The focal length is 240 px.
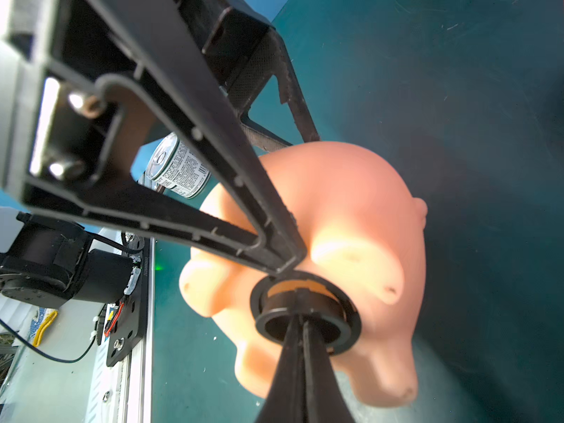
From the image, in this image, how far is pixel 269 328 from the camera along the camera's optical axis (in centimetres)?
9.5

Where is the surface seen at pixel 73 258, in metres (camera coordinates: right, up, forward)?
(-0.253, -0.052, 0.308)

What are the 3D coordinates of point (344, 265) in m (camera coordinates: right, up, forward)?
(0.022, -0.017, 0.083)

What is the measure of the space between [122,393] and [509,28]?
491 mm

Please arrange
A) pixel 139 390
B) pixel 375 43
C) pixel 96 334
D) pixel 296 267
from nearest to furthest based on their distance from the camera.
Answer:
1. pixel 296 267
2. pixel 375 43
3. pixel 139 390
4. pixel 96 334

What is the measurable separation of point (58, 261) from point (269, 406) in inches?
13.55

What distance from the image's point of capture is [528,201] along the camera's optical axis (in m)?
0.120

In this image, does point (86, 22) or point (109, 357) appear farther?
point (109, 357)

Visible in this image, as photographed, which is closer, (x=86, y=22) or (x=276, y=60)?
(x=86, y=22)

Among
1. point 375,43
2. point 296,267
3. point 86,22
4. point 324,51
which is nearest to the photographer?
point 86,22

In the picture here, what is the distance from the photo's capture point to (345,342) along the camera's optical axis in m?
0.092

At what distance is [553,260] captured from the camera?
107 mm

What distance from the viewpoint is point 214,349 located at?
0.744 ft

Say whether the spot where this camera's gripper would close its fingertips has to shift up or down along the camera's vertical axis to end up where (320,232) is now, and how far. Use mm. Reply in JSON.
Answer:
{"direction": "up", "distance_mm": 40}

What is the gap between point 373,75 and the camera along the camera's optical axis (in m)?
0.232

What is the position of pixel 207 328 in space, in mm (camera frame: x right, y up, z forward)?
(-73, -107, 244)

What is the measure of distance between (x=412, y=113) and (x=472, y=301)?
0.136 metres

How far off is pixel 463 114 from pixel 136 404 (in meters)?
0.392

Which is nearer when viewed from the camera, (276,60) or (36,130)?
(36,130)

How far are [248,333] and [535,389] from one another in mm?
125

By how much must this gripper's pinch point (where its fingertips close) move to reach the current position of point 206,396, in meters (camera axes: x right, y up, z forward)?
(-0.069, -0.099, 0.114)

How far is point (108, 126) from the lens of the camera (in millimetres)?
63

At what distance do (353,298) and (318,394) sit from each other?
3.2cm

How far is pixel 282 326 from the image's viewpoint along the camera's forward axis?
9.5 cm

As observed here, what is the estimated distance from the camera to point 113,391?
0.993ft

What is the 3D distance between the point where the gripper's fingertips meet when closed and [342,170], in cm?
6.6

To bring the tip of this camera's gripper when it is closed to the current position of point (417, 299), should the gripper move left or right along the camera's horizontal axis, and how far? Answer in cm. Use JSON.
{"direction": "right", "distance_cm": 4.6}
